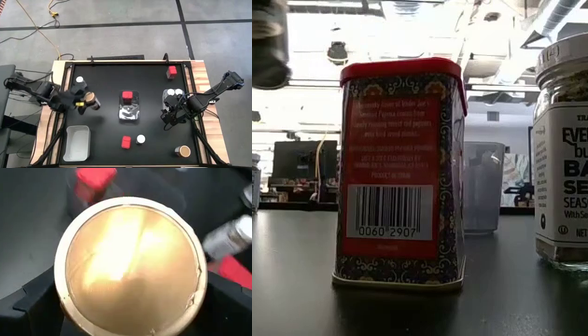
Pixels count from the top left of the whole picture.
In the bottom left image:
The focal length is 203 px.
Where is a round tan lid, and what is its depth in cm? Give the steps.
Pixel: (131, 263)
Opposite edges: (54, 272), (207, 272)
Span in the image = 207 - 54 = 153 px
Actual span ~ 5.7 cm
Depth = focal length * actual span / span in the image = 203 * 5.7 / 153 = 7.6 cm
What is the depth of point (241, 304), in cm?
6.2
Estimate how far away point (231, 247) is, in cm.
39.0
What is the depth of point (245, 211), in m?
0.556
